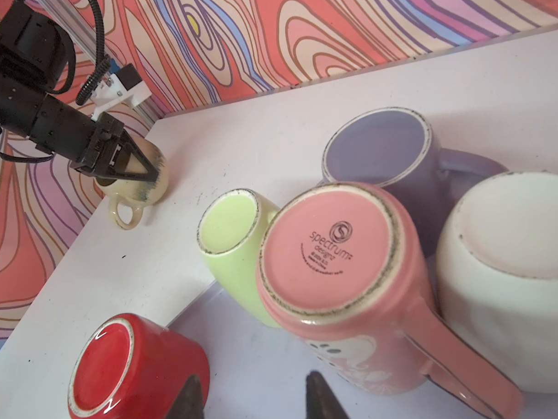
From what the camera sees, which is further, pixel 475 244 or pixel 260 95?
pixel 260 95

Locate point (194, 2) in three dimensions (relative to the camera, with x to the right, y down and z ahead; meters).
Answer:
(-0.139, -0.314, 0.492)

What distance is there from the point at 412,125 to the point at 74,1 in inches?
27.43

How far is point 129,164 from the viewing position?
1.346ft

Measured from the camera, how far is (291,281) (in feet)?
0.525

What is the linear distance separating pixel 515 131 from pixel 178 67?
56.9 cm

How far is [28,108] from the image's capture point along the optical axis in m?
0.314

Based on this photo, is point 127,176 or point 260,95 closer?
point 127,176

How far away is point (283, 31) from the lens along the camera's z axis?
0.475 meters

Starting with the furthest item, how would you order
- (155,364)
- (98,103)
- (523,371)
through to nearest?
(98,103) > (155,364) > (523,371)

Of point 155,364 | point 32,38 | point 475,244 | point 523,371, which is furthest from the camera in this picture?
point 32,38

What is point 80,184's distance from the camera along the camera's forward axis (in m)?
0.639

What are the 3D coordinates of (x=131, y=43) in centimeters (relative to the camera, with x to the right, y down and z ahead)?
(-30.7, -32.3, 61.3)

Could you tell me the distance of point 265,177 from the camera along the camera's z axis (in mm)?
406

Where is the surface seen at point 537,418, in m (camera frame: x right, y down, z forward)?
(0.139, 0.106, 0.180)

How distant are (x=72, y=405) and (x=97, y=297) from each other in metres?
0.244

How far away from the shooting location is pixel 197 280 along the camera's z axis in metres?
0.358

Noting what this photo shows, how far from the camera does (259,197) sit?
0.751 feet

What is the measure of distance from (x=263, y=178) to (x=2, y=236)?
1.718 feet

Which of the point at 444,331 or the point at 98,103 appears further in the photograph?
the point at 98,103

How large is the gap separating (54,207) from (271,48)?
1.728ft

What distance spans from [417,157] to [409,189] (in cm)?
1.9

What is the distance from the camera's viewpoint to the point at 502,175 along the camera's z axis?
15.5 centimetres
